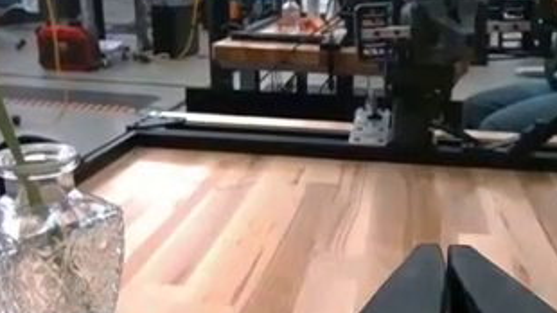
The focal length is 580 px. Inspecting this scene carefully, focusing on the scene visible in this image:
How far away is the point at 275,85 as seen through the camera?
1.885 metres

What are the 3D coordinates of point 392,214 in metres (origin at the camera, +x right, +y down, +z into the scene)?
(0.119, 0.060, 0.593)

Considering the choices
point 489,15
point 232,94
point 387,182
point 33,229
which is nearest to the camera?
point 33,229

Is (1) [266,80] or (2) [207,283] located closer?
(2) [207,283]

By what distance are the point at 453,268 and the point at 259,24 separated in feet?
7.075

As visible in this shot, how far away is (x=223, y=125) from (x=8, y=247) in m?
0.521

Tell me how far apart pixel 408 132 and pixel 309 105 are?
0.963 meters

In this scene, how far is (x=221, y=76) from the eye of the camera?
186.7cm

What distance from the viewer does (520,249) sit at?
513 millimetres

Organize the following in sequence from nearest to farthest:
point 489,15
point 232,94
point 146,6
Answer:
point 489,15
point 232,94
point 146,6

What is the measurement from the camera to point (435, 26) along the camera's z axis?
550 mm

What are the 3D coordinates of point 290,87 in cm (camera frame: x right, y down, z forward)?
(4.4, -21.6, 186.1)

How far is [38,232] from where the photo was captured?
14.22 inches

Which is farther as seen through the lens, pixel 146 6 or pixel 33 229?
pixel 146 6

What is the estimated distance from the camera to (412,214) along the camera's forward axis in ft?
1.943

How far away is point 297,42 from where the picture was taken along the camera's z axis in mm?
1896

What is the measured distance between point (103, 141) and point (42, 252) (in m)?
0.431

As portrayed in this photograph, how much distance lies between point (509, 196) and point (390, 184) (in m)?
0.139

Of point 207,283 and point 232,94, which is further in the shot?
point 232,94

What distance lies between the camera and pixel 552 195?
2.073 ft

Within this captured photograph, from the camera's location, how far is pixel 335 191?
0.657 m

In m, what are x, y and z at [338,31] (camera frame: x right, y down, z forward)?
(0.213, -0.431, 2.019)

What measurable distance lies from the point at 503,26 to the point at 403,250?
0.857 ft
